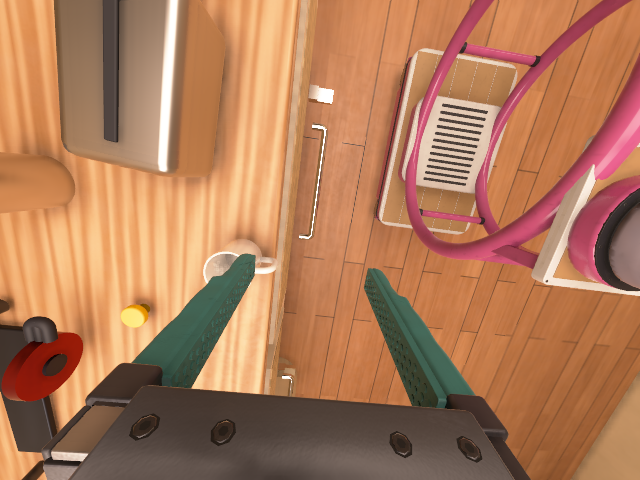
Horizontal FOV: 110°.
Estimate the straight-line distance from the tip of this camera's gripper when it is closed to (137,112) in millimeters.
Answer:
287

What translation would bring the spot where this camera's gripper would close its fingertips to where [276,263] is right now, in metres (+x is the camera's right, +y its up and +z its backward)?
(-0.071, -0.019, -0.240)

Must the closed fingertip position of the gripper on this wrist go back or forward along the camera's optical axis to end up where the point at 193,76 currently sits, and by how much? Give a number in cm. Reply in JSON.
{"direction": "forward", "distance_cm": 11.8}

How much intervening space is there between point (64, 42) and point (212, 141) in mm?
170

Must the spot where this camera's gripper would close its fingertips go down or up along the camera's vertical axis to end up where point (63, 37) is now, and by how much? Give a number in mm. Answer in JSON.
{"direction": "up", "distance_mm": 241}

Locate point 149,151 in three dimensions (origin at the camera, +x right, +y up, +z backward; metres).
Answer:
(-0.208, 0.108, -0.277)

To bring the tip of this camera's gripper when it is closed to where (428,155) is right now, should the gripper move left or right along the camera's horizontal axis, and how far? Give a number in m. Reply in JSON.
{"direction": "right", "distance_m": 0.499}

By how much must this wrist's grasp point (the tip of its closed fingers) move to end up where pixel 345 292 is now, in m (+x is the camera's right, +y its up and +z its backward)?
(0.176, -0.325, -1.341)

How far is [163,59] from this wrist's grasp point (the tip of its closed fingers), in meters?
0.29

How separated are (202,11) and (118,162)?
210 mm

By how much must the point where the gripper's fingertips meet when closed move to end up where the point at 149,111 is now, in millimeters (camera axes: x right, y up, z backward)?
(-193, 174, -99)

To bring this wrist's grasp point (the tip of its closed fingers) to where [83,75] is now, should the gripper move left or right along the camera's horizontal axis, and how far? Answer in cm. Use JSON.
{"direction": "left", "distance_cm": 25.8}

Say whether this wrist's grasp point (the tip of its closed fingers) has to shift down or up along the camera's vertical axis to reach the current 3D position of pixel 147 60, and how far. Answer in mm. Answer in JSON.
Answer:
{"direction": "up", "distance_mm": 223}

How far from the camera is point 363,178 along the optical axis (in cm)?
131.2

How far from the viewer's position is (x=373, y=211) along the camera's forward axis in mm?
1365

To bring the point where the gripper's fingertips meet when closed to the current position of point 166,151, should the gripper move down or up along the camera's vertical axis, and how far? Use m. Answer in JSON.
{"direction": "up", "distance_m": 0.132}

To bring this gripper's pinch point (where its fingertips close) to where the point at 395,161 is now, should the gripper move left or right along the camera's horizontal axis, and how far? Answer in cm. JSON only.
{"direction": "right", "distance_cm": 37.5}

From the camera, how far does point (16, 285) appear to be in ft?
1.50

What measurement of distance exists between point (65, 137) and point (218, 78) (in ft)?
0.68

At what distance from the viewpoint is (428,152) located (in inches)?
40.45
